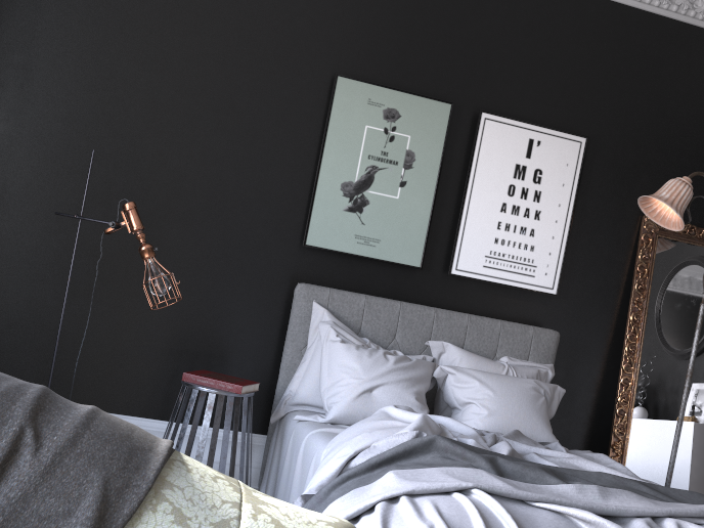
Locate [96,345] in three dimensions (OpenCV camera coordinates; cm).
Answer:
(-150, 48, 530)

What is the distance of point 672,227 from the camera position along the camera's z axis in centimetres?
556

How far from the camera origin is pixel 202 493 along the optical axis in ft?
5.01

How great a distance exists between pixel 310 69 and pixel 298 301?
142 centimetres

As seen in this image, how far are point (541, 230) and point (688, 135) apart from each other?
1299 mm

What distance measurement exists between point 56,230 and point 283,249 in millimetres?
1338

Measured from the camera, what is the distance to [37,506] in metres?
1.33

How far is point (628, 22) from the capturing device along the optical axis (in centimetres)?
614

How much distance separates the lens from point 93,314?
17.3ft

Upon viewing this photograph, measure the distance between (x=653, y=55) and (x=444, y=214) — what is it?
184cm

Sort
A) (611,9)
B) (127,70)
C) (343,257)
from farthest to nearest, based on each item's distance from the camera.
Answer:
(611,9), (343,257), (127,70)

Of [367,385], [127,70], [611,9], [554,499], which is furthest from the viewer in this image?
[611,9]

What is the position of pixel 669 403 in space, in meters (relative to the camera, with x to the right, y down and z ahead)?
(2.16, 0.95, 6.19)

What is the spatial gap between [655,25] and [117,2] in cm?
353

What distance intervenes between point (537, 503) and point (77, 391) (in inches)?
117

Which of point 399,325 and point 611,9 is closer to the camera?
point 399,325

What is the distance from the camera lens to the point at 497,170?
588cm

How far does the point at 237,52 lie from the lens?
17.9 feet

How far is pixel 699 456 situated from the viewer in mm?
6231

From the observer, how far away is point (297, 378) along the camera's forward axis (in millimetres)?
5315

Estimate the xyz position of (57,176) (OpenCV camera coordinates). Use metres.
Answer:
(-1.69, -0.50, 5.21)

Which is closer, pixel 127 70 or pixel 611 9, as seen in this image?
pixel 127 70

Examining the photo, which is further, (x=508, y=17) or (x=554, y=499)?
(x=508, y=17)
